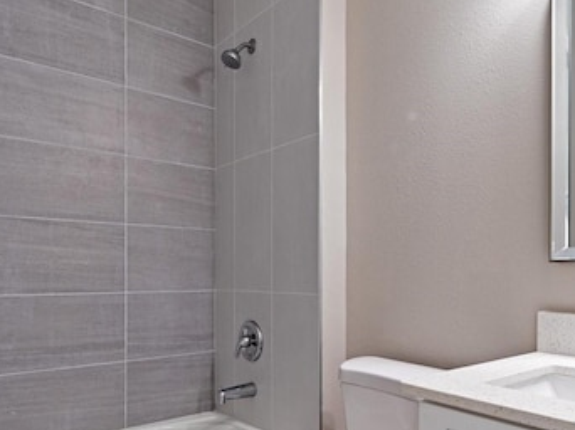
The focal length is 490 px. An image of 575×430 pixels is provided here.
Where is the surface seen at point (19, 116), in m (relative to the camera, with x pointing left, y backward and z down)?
(0.99, -1.98, -0.35)

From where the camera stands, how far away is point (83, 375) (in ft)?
6.50

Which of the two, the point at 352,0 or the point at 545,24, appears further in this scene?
the point at 352,0

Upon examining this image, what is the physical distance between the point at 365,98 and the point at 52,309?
145 centimetres

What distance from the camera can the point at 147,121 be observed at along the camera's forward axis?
2266 mm

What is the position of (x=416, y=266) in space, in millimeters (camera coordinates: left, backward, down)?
(-440, -1613, 178)

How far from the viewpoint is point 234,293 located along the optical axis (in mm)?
2227

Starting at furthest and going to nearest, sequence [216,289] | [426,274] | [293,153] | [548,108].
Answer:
[216,289] → [293,153] → [426,274] → [548,108]

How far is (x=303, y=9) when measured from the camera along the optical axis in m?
2.00

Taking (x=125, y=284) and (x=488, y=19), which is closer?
(x=488, y=19)

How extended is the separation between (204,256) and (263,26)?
1.04 m

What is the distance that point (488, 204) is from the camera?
141 cm

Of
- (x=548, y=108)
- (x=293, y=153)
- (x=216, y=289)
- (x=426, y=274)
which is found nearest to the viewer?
(x=548, y=108)

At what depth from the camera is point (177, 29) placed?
2.41 m

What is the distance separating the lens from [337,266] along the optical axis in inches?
73.3

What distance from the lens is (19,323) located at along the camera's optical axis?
1.89m

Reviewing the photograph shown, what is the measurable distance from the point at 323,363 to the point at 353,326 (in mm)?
186

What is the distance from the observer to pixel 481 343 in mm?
1384

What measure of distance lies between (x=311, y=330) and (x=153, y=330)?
30.8 inches

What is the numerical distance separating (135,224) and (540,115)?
1.62 meters

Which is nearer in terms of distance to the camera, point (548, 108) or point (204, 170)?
point (548, 108)

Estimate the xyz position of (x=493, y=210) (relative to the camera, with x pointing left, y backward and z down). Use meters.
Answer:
(-0.60, -1.39, -0.01)

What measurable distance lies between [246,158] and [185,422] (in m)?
1.20
